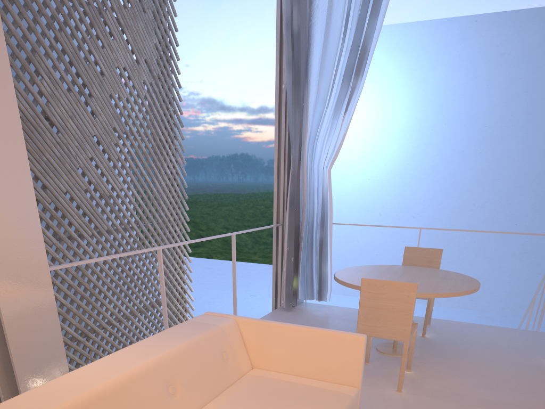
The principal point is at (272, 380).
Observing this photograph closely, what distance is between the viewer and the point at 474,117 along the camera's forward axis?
7.02m

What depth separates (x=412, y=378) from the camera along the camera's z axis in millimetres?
1762

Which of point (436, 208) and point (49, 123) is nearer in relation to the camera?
point (49, 123)

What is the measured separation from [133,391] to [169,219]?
403 centimetres

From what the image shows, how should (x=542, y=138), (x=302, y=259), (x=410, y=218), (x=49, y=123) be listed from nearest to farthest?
1. (x=302, y=259)
2. (x=49, y=123)
3. (x=542, y=138)
4. (x=410, y=218)

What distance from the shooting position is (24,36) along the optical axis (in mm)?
2724

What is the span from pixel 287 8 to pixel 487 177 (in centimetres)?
657

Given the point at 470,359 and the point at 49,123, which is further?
the point at 49,123

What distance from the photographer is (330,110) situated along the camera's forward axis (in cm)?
228

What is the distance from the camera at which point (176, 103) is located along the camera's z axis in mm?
4296

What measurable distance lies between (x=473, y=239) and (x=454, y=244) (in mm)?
304

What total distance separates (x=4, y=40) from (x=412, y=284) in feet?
4.05

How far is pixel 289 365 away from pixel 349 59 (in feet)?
5.78

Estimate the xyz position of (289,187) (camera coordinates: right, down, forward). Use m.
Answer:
(0.09, -1.05, 2.37)

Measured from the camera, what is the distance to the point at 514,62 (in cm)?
657

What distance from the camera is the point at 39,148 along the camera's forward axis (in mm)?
2876

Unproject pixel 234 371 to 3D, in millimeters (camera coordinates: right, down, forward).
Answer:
(-105, -26, 1228)

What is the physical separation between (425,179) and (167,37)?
505 cm

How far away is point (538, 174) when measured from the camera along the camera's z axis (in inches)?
273

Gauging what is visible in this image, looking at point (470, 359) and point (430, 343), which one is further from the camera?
point (430, 343)

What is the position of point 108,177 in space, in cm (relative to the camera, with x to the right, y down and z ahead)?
(-132, -163, 352)

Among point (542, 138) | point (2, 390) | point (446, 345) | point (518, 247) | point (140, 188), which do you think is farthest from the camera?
point (518, 247)

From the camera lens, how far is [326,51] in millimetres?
2142
